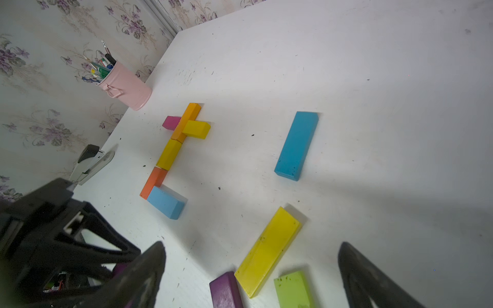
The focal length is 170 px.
If the end effector travels 0.06 m straight along where it's pointed, does it stop short of the small purple block seen at (225, 292)? no
To have my jaws aim straight at the small purple block seen at (225, 292), which way in my camera view: up or down? down
Please find the distance between the blue foot block seen at (296, 144) and the gripper's fingertips. Use meters. Leave out the unit. 0.158
State the distance between the gripper fingertips and the yellow block seen at (281, 230). Use meters. Leave out the unit. 0.108
Which way should the end effector shift to line up with the small purple block seen at (225, 292), left or right? left
